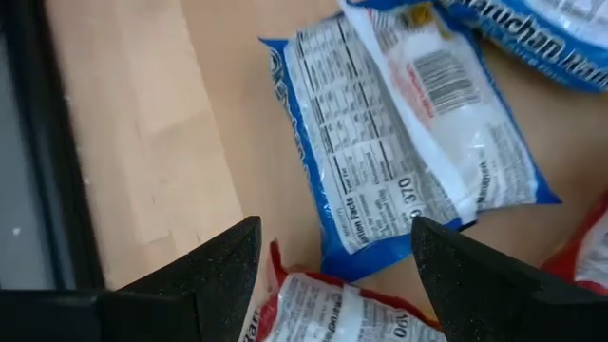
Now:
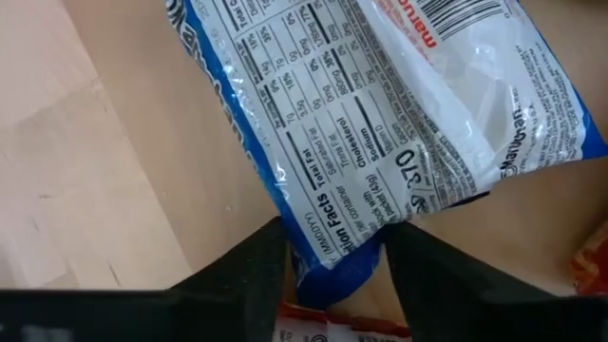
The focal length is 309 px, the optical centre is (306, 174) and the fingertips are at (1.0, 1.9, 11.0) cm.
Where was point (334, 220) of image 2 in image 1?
[355, 215]
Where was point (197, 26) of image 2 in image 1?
[289, 84]
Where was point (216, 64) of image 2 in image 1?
[296, 108]
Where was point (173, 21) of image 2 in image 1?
[273, 78]
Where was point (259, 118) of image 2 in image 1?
[318, 145]
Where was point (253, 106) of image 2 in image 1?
[315, 137]
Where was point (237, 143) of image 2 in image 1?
[297, 162]
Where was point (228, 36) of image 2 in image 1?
[307, 94]
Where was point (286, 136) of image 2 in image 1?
[333, 158]
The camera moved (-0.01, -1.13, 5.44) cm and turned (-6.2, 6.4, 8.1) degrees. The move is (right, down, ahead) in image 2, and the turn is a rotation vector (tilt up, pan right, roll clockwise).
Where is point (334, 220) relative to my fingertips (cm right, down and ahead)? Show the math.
Same point in image 1: (355, 215)
Lens distortion: small
Without the rotation = (355, 215) rotated by (6.2, -6.4, -8.1) degrees = (323, 176)
Disparity in y = 176 - 220 = -44 px
Pixels from centre = 176 - 174 = 2 px
Depth = (focal length × move down - pixels from centre × move ahead) / disparity = (309 × (-1.13) - 2 × 5.44) / (-44) = (-349.17 - 10.88) / (-44) = -360.05 / (-44) = 8.2 cm
Right of the camera = (x - centre x) × depth / focal length = (334 - 306) × 8.2 / 309 = 0.7 cm
Down from the camera = (y - centre y) × depth / focal length = (220 - 174) × 8.2 / 309 = 1.2 cm
Offset = (right, down, depth) - fingertips = (0.7, 1.2, 8.2) - (1.0, 1.9, 11.0) = (-0.3, -0.7, -2.8) cm
If I closed now, would that point be between the fingertips? maybe
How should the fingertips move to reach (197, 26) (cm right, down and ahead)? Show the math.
Same point in image 1: (289, 84)
Lens distortion: small
Without the rotation = (289, 84) rotated by (6.2, -6.4, -8.1) degrees = (237, 51)
Disparity in x = 237 - 197 = 40 px
Pixels from centre = 237 - 306 = -69 px
Depth = (focal length × move right - pixels from centre × move ahead) / disparity = (309 × (-0.01) - (-69) × 5.44) / 40 = (-3.09 - (-375.36)) / 40 = 372.27 / 40 = 9.3 cm
Right of the camera = (x - centre x) × depth / focal length = (197 - 306) × 9.3 / 309 = -3.3 cm
Down from the camera = (y - centre y) × depth / focal length = (26 - 174) × 9.3 / 309 = -4.5 cm
Offset = (right, down, depth) - fingertips = (-3.3, -4.5, 9.3) - (1.0, 1.9, 11.0) = (-4.3, -6.4, -1.7) cm
If I closed now, would that point be between the fingertips? no
